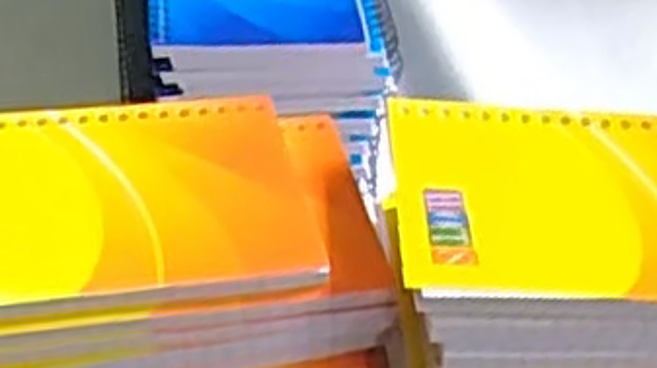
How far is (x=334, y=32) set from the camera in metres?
0.471

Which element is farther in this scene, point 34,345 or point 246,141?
point 246,141

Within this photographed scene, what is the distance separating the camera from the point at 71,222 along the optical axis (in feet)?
1.169

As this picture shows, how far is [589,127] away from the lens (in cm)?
39.8

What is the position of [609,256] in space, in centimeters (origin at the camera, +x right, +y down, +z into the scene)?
(7.8, 2.0, 35.8)

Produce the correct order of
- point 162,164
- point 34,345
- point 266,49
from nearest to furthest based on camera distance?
point 34,345 < point 162,164 < point 266,49

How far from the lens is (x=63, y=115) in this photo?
39.3cm

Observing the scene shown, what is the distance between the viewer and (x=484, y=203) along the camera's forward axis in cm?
36.7

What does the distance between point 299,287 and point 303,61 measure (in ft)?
0.433

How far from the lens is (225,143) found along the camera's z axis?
1.280ft

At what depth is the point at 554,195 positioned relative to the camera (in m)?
0.374

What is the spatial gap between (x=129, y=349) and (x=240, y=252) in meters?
0.041

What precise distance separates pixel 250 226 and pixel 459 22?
33.5cm

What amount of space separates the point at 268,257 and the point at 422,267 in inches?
1.77

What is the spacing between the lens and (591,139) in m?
0.394

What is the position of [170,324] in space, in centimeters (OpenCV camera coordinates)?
(-4.4, 3.9, 35.1)

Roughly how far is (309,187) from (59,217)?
0.076m

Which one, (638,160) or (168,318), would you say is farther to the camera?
(638,160)

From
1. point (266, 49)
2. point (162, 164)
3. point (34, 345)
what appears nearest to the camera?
point (34, 345)

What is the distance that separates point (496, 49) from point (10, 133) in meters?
0.344

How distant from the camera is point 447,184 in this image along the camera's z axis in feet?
1.214

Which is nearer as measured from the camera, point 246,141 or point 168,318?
point 168,318

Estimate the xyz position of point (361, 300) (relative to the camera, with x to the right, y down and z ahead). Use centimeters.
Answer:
(0.9, 3.4, 36.5)
